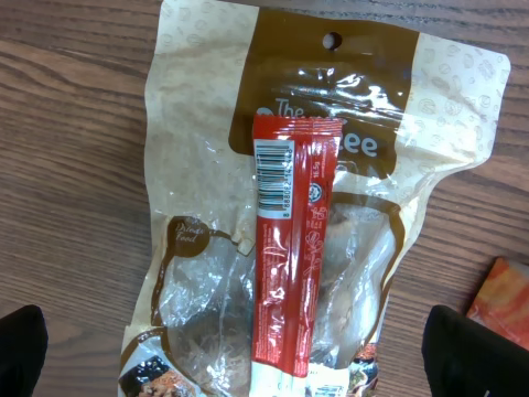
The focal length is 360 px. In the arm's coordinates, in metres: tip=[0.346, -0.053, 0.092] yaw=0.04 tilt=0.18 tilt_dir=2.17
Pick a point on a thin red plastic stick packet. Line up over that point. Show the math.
Thin red plastic stick packet: at (297, 142)
Where the gripper would land: (241, 227)
Error right in the image ≈ 0.021 m
Error up in the image ≈ 0.040 m
Image right, in the arm's axes = (cos(yaw), sin(yaw)) = (cos(0.04), sin(0.04)) = (0.999, 0.040)
Image up, in the arm's axes = (-sin(yaw), cos(yaw)) = (-0.040, 0.999)
Move = error right × image right + error up × image up = 0.021 × (0.999, 0.040) + 0.040 × (-0.040, 0.999) = (0.019, 0.041) m
Goal = tip + move = (0.346, -0.053) + (0.019, 0.041) = (0.365, -0.012) m
Length of the move = √(0.019² + 0.041²) = 0.045 m
Lined up already (within 0.02 m)? 0.045 ≥ 0.02, so no
